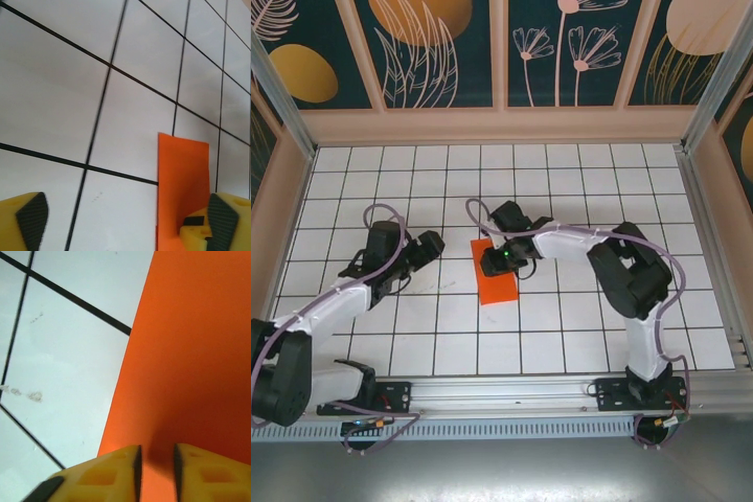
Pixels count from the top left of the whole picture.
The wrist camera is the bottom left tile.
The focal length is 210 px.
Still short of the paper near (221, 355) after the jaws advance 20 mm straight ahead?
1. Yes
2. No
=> 2.
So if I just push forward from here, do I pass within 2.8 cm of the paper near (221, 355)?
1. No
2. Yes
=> 1.
